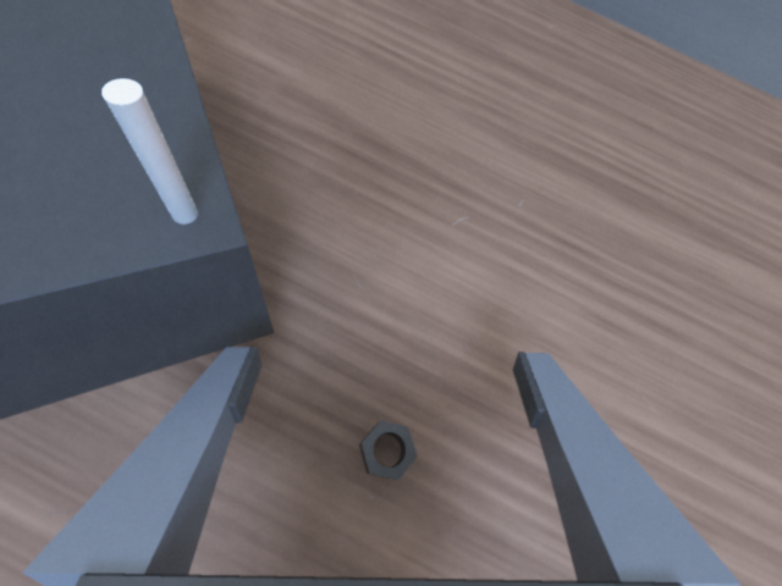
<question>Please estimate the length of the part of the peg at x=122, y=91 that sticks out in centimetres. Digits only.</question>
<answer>4</answer>
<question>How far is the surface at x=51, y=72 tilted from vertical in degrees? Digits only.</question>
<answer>90</answer>
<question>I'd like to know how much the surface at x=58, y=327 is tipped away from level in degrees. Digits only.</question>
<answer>90</answer>
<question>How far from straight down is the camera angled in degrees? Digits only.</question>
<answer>27</answer>
